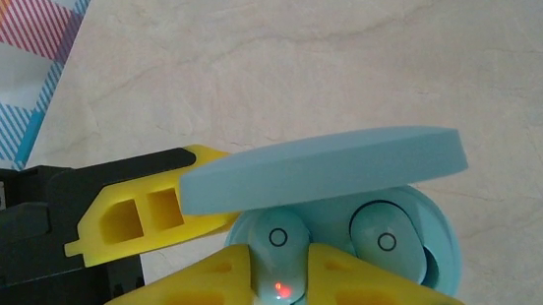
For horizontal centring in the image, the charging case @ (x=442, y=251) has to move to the left.
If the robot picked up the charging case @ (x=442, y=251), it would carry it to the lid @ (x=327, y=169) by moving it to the left in the frame.
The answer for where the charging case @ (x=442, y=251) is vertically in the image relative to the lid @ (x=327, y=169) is down.
